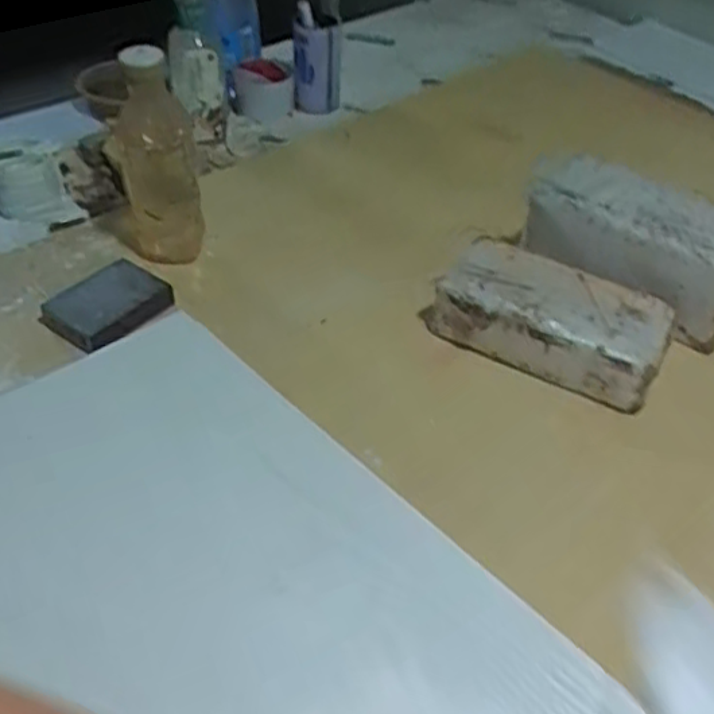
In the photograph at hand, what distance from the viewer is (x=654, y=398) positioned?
2.360 ft

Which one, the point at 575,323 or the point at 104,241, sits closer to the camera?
the point at 575,323

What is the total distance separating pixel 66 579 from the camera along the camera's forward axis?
56.0cm

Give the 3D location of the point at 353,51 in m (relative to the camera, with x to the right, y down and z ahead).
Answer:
(-0.004, -0.400, 1.066)

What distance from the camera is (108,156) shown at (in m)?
0.909

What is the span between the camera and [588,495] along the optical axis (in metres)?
0.631

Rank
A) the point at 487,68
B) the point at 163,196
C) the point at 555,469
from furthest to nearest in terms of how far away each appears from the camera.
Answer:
the point at 487,68 > the point at 163,196 > the point at 555,469

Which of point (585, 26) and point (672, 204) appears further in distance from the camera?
point (585, 26)

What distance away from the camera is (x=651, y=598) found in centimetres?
39.3

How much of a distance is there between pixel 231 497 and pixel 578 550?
254mm

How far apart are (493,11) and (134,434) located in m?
1.005

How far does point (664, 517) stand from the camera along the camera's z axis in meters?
0.614

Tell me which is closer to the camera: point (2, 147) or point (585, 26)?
point (2, 147)

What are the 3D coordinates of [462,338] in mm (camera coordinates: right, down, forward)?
(97, -17, 740)

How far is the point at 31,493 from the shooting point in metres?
0.524

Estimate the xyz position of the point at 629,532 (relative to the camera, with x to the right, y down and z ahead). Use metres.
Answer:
(0.206, 0.133, 0.602)

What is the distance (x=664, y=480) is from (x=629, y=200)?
0.280m

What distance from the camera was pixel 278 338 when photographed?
0.611 metres

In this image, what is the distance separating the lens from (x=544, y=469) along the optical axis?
0.653 meters

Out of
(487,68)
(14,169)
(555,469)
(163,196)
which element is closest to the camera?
(555,469)

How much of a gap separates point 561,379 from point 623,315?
0.253ft

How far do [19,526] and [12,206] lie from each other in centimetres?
44.0

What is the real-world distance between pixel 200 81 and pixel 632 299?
0.517m
